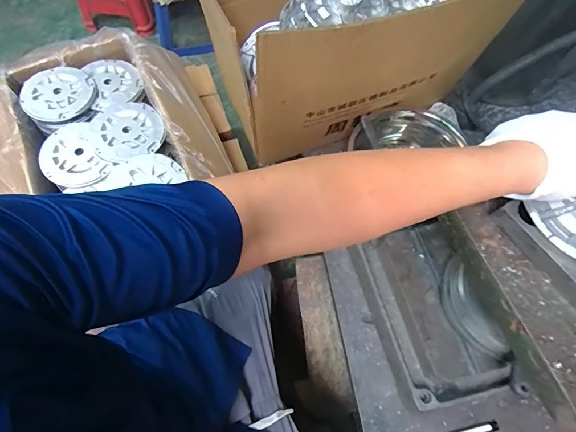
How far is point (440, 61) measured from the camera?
2.217 ft

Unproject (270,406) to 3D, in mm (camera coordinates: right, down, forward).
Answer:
(-29, 306, 588)

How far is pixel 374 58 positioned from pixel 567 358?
0.465 meters

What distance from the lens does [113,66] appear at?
2.389ft

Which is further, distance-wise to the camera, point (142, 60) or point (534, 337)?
point (142, 60)

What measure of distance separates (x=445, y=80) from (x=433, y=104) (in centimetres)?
8.3

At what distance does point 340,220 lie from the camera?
0.300 meters

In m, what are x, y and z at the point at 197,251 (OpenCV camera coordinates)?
(-0.065, 0.025, 0.255)

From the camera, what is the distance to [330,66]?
0.585 meters

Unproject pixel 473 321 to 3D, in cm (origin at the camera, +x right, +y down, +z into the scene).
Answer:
(26.4, 15.2, 55.9)

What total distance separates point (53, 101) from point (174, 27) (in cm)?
130.7

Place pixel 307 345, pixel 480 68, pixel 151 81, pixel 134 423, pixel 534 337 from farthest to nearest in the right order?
1. pixel 307 345
2. pixel 480 68
3. pixel 151 81
4. pixel 534 337
5. pixel 134 423

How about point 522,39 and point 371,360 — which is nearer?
point 371,360

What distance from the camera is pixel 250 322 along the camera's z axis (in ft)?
2.122

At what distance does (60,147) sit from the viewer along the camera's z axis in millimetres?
628

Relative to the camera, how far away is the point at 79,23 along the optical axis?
5.398ft

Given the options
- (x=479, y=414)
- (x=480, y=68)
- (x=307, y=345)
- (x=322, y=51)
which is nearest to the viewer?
(x=322, y=51)

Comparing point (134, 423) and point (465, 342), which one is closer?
point (134, 423)

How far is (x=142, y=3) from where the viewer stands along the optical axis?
5.469 ft

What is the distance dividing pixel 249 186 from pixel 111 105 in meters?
0.531

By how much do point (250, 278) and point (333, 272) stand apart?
151 millimetres

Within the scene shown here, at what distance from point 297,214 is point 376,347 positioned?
1.433 ft

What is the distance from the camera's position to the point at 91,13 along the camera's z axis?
61.76 inches
